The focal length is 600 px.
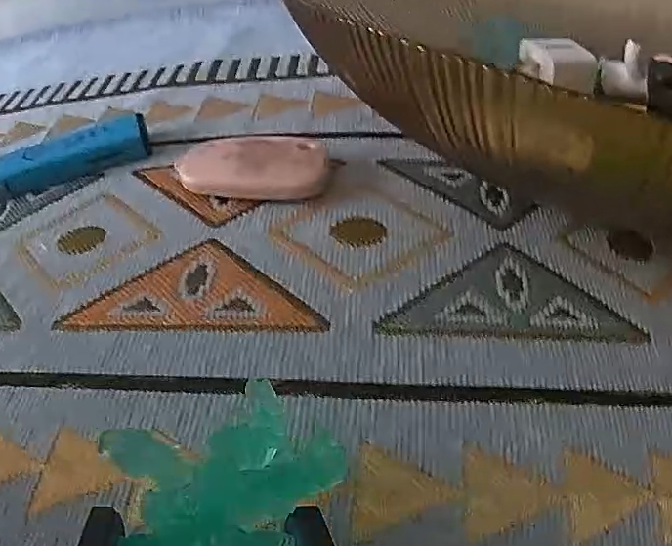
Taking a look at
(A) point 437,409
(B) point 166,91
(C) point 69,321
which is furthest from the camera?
(B) point 166,91

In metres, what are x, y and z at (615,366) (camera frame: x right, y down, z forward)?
(0.082, 0.023, 0.160)

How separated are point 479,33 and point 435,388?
211mm

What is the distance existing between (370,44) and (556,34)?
20.1 centimetres

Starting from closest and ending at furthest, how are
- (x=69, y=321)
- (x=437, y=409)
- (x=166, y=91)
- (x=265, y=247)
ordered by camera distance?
(x=437, y=409) < (x=69, y=321) < (x=265, y=247) < (x=166, y=91)

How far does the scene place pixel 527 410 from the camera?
0.15 metres

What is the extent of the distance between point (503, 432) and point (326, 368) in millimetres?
50

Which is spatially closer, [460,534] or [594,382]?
[460,534]

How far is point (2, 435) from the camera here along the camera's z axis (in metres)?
0.14

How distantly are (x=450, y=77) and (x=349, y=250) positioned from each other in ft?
0.23

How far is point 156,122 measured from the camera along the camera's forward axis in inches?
10.51

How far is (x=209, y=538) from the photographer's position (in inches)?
4.18

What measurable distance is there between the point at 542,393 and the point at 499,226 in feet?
0.23

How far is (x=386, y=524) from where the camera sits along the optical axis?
127 mm

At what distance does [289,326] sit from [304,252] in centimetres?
3.2

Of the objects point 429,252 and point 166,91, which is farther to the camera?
point 166,91

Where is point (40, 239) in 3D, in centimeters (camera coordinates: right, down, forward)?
(-11.0, -1.5, 20.7)

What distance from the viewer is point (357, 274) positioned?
187 mm

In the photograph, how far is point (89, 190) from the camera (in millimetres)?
229

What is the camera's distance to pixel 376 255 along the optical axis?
0.634 feet

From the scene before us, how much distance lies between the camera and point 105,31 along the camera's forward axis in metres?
0.38

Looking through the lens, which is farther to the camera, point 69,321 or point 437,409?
point 69,321

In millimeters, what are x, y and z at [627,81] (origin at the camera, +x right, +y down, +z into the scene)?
(141, -93, 253)
